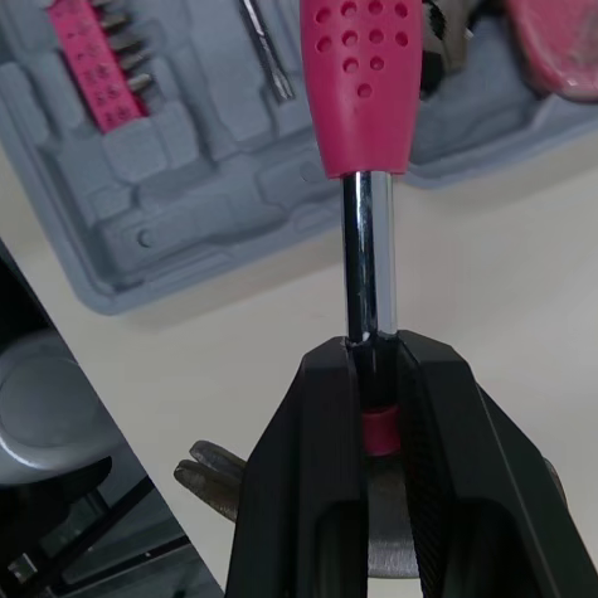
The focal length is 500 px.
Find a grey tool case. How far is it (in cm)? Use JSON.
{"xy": [161, 204], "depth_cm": 19.3}
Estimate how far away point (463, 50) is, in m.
0.165
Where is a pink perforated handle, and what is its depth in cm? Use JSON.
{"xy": [360, 43], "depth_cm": 8.7}
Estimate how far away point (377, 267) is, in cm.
9.4
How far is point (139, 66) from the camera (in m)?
0.182
